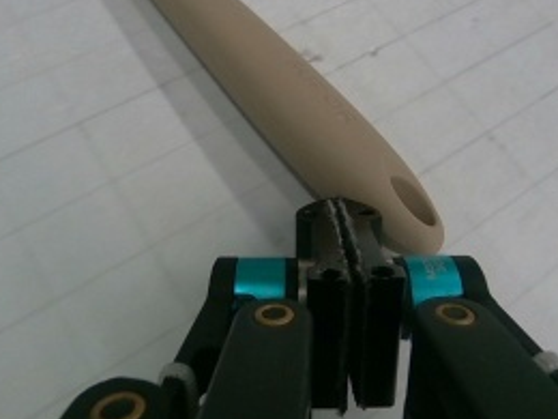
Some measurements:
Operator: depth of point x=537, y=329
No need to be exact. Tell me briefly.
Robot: About 0.11 metres from the camera.
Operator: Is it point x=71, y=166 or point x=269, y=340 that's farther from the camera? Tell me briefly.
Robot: Looks like point x=71, y=166.
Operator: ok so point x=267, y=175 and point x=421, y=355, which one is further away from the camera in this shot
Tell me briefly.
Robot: Looks like point x=267, y=175.
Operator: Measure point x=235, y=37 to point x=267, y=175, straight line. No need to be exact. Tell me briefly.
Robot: The distance is about 0.03 metres.
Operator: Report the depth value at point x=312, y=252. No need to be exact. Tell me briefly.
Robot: Close to 0.09 metres.
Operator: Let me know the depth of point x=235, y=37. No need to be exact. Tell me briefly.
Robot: About 0.10 metres from the camera.
